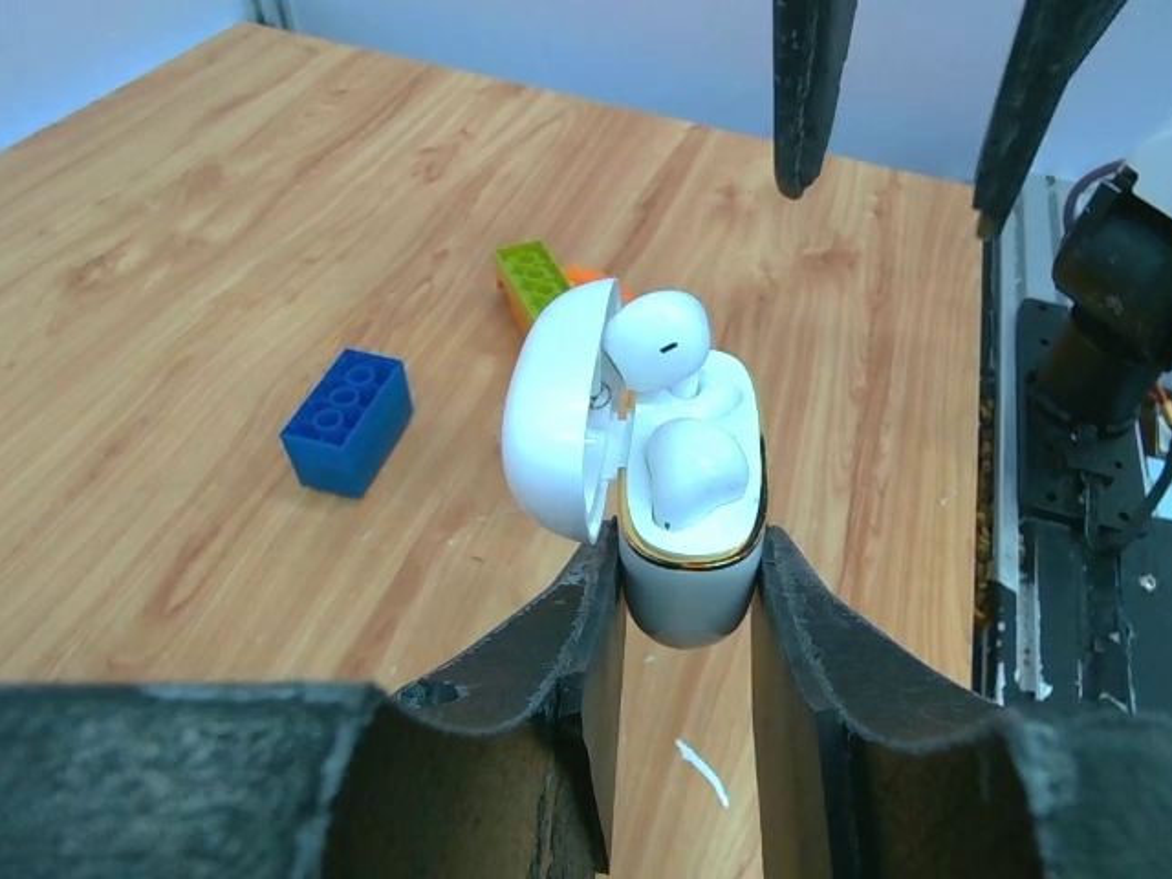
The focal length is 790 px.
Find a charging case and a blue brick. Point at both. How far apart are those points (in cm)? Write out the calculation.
Charging case: at (691, 583), depth ~ 11.1 cm
Blue brick: at (347, 422), depth ~ 38.7 cm
Offset in the image plane ~ 17.5 cm
Depth offset = 38.7 - 11.1 = 27.6 cm
Distance = sqrt(offset in the image plane**2 + depth offset**2) = sqrt(17.5**2 + 27.6**2) = 32.7 cm
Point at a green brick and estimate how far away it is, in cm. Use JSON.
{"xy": [535, 279], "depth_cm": 47.9}
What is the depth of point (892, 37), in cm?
65.6
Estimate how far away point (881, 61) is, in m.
0.672
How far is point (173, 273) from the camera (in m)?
0.496
